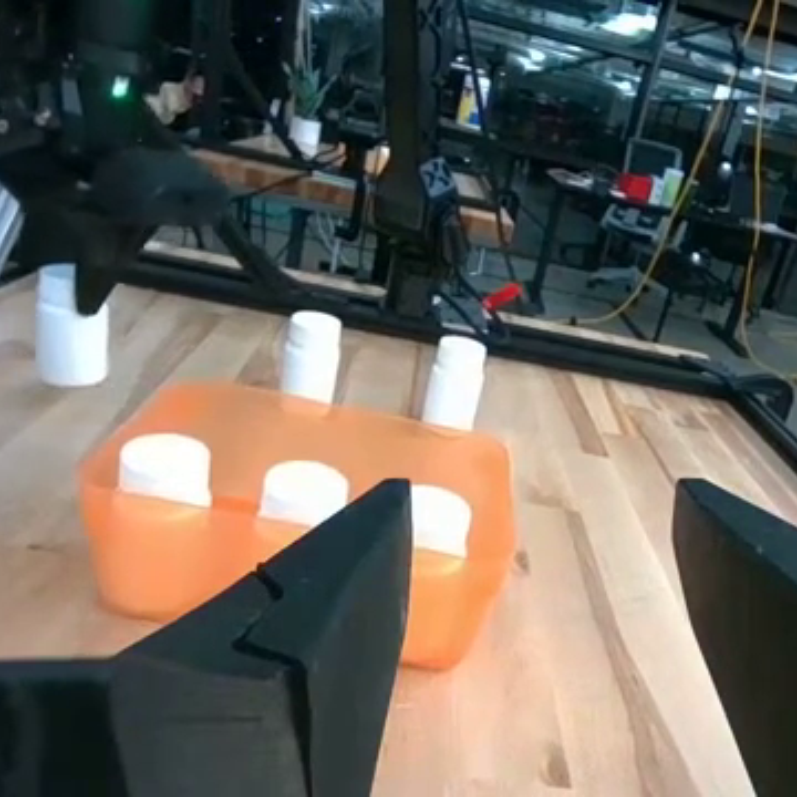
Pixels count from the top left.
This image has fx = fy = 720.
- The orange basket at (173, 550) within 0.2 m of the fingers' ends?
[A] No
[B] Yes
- A
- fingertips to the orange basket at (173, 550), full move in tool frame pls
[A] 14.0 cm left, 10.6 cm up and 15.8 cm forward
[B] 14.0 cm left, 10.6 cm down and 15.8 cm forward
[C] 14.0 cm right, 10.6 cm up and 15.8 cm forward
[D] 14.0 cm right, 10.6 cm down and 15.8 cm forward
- B
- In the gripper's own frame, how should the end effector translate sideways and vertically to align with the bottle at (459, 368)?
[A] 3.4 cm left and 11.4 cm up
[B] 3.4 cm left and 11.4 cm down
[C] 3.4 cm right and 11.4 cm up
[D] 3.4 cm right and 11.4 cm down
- B
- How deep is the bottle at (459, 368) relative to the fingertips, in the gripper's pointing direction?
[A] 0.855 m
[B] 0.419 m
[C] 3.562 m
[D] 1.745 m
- B
